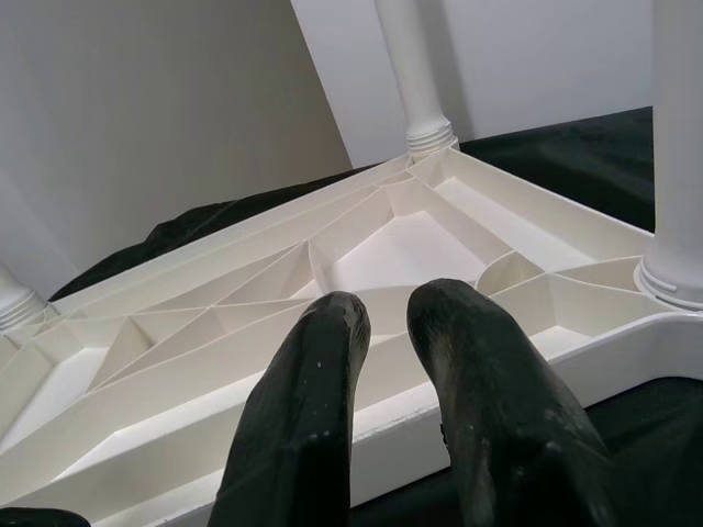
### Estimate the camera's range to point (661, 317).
approximately 6.5 inches

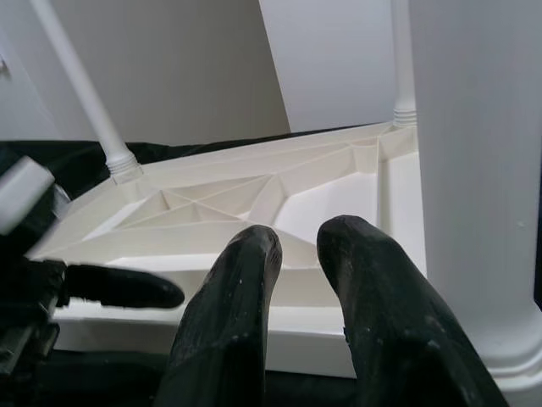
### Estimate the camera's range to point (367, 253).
approximately 2.9 inches

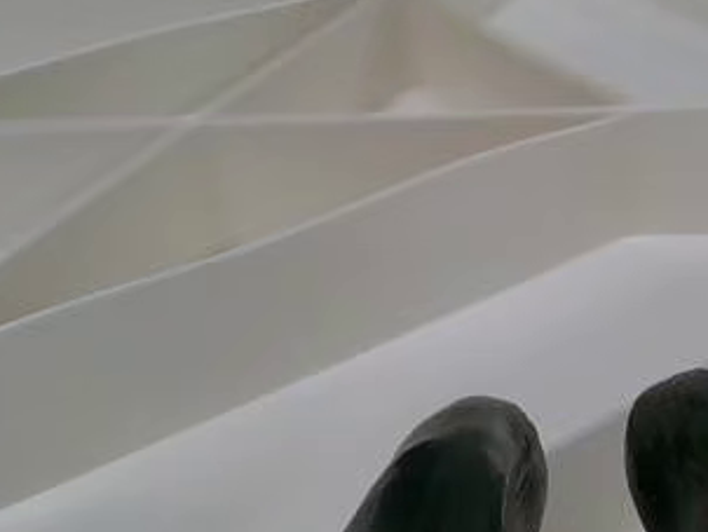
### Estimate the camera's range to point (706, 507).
approximately 2.9 inches

